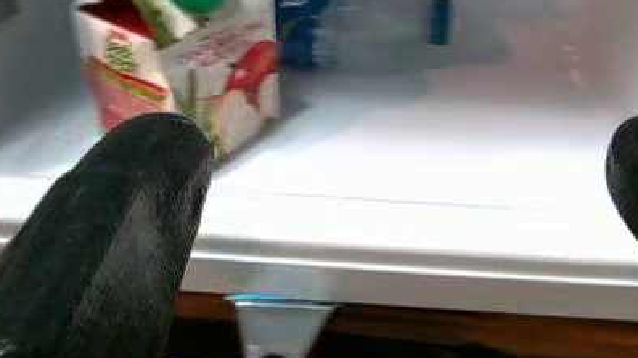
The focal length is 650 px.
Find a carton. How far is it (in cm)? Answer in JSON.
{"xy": [180, 50], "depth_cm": 28.2}
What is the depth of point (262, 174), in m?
0.315
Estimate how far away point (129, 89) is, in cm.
29.9
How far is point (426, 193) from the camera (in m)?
0.311
